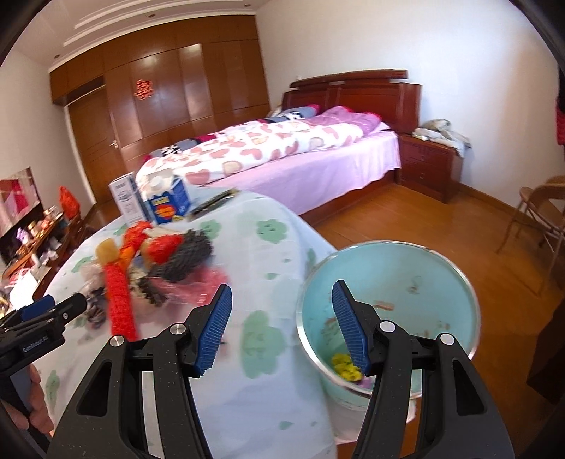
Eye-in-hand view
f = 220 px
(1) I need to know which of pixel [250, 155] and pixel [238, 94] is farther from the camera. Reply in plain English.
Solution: When pixel [250, 155] and pixel [238, 94] are compared by camera distance, the farther is pixel [238, 94].
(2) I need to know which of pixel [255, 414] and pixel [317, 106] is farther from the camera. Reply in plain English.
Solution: When pixel [255, 414] and pixel [317, 106] are compared by camera distance, the farther is pixel [317, 106].
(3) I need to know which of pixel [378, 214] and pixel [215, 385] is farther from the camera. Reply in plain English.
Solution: When pixel [378, 214] and pixel [215, 385] are compared by camera distance, the farther is pixel [378, 214].
